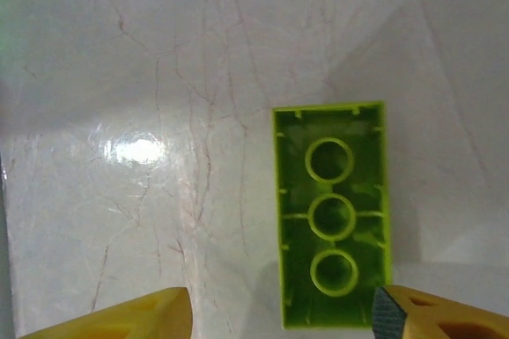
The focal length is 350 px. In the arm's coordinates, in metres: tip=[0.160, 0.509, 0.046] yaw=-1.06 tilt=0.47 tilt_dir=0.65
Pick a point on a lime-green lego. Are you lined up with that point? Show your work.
Lime-green lego: pixel (331, 182)
Spot straight below the gripper: (285, 296)
Gap right in the image ≈ 0.014 m
Gap up in the image ≈ 0.033 m
Image right, in the arm's axes = (cos(yaw), sin(yaw)) = (cos(-1.06), sin(-1.06)) = (0.489, -0.872)
Image up, in the arm's axes = (-sin(yaw), cos(yaw)) = (0.872, 0.489)
Move = gap right × image right + gap up × image up = 0.014 × (0.489, -0.872) + 0.033 × (0.872, 0.489) = (0.036, 0.004) m
New position = tip + move = (0.160, 0.509) + (0.036, 0.004) = (0.196, 0.513) m
Length of the move = √(0.036² + 0.004²) = 0.036 m
Lined up (within 0.02 m)? 0.036 ≥ 0.02, so no
